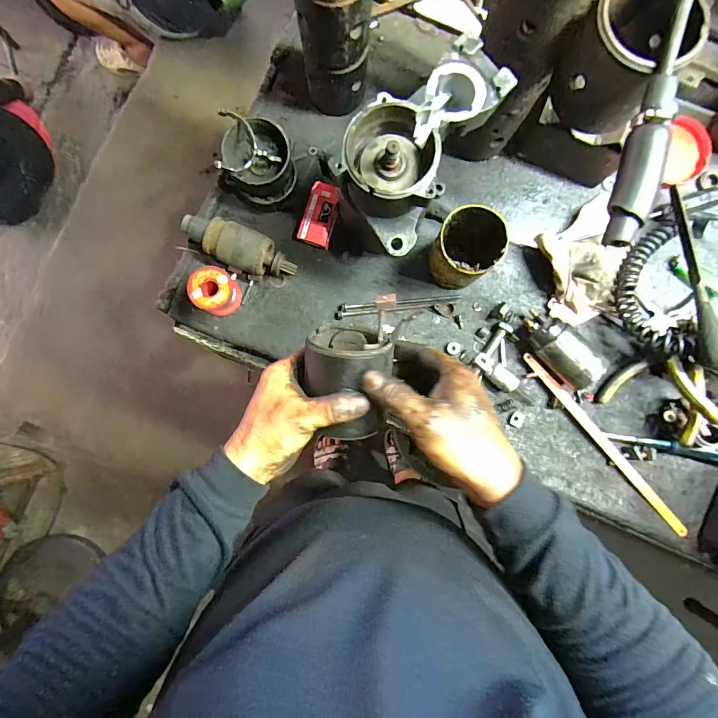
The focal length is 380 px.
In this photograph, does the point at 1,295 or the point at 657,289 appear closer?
the point at 657,289

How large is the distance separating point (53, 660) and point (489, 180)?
2.063 feet

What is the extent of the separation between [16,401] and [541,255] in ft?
4.807

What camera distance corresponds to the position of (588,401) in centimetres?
50.2

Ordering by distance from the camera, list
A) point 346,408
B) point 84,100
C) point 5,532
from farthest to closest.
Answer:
point 84,100, point 5,532, point 346,408

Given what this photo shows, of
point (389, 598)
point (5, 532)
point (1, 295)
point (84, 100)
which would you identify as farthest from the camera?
point (84, 100)

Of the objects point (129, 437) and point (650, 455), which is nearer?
point (650, 455)

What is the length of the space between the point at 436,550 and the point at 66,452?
1.273 m

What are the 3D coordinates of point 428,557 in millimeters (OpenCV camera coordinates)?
(50, 143, 275)

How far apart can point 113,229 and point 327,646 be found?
4.325 feet

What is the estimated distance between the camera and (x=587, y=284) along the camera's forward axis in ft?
1.597

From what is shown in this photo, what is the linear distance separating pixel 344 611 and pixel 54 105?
2.027m

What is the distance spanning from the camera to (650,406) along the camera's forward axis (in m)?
0.504

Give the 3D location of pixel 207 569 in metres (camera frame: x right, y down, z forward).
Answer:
(-0.119, 0.166, 0.298)

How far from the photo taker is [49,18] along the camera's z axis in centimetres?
130.2

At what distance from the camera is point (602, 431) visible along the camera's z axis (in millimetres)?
510

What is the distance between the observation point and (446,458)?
28.4 cm

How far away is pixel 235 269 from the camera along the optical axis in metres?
0.499

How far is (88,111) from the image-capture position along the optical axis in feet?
5.081

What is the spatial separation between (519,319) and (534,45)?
0.940 feet

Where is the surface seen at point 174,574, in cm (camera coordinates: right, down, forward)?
(-13.8, 16.0, 28.4)

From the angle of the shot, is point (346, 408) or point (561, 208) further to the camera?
point (561, 208)

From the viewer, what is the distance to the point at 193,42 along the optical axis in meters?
1.312
